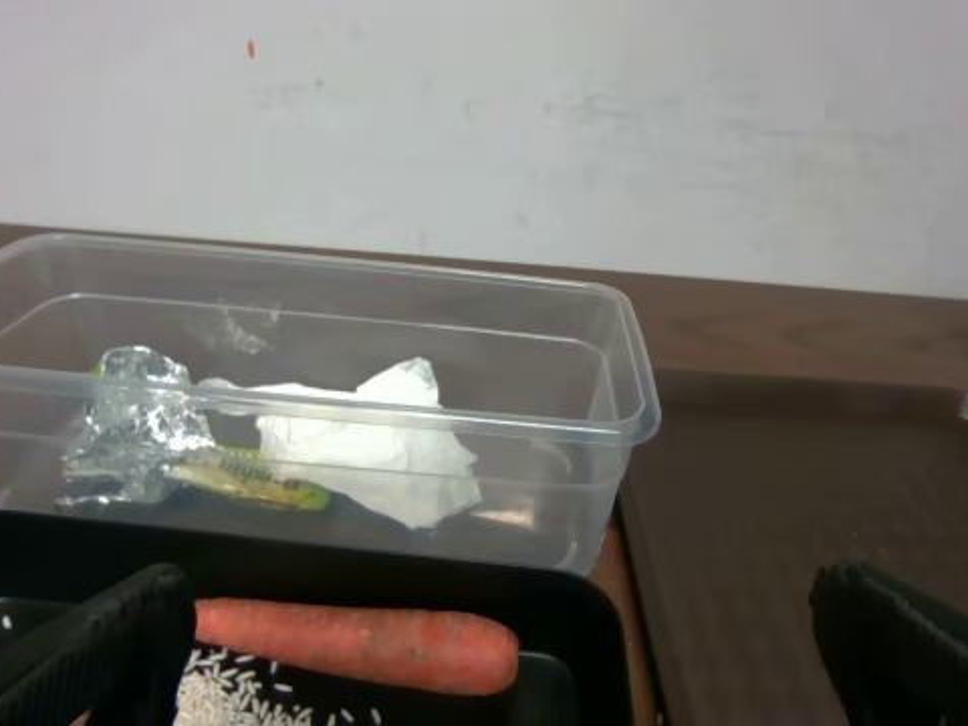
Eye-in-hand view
the carrot at (414,648) left or right of hand = left
hand-cam up/down offset from the tool axis to the carrot at (414,648) (inches; use signs: + is up) = -5.0
the black tray at (7,561) depth (inches) = 10.4
the foil wrapper at (146,430) fingertip range (inches) = 8.4
